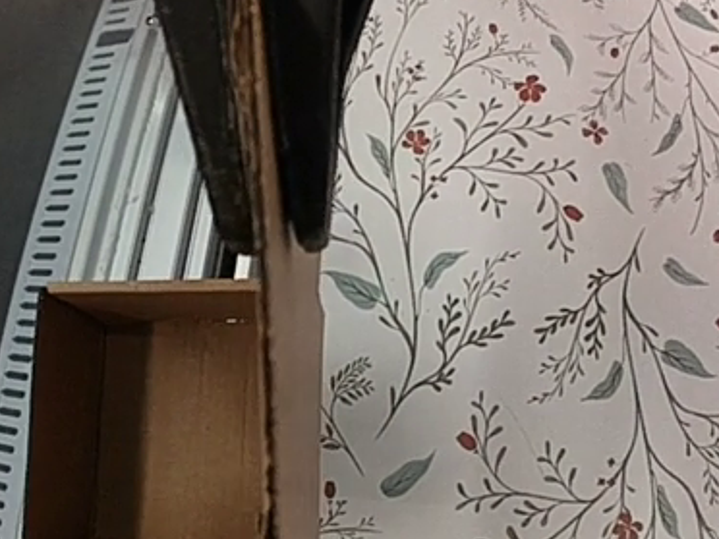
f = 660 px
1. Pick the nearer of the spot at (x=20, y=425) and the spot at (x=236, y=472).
the spot at (x=236, y=472)
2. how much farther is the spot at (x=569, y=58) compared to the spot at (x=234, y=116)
~12.0 inches
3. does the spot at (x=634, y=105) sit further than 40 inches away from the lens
nope
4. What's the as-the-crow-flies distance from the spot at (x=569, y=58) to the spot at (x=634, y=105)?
~1.9 inches
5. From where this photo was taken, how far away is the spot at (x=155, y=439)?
~10.4 inches
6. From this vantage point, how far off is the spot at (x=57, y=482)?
~9.2 inches
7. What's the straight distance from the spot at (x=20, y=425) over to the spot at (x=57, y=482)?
~5.1 inches
